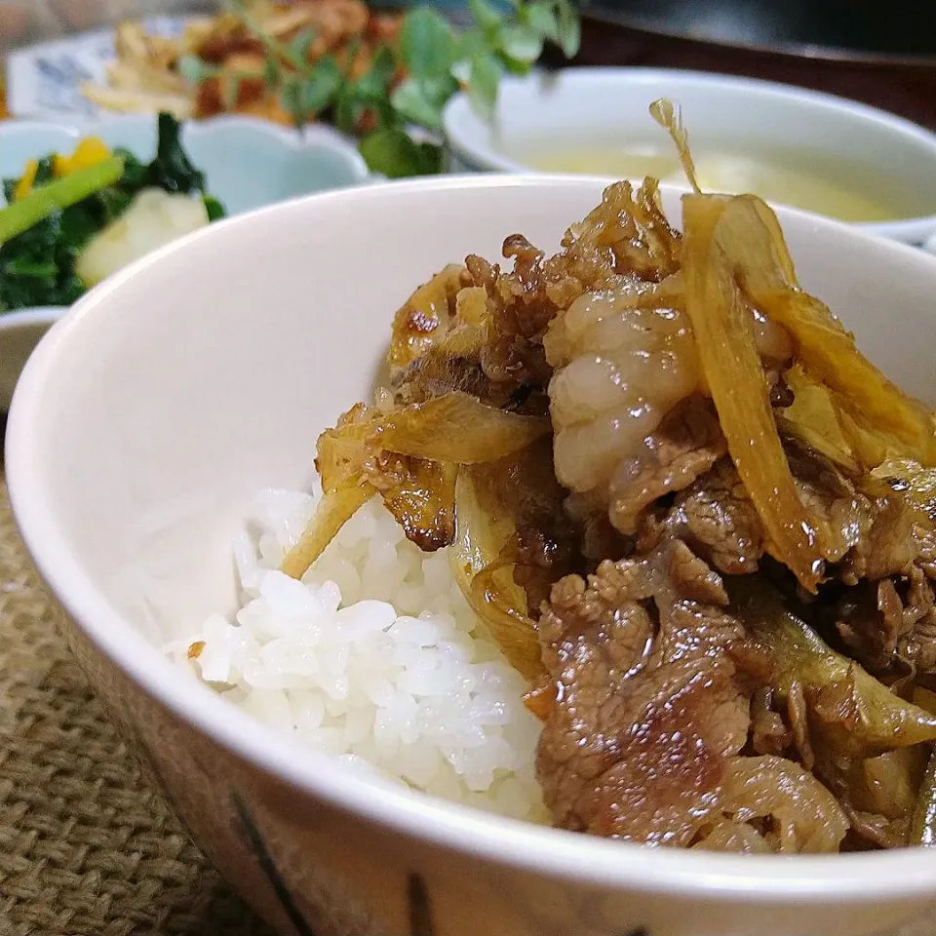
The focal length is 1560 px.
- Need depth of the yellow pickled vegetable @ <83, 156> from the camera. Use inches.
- 17.4 inches
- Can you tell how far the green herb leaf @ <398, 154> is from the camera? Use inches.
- 18.8 inches
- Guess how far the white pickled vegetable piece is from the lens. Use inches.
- 16.7 inches
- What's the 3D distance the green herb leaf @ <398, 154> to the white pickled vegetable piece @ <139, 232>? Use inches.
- 3.6 inches
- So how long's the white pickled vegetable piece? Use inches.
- 1.5 inches
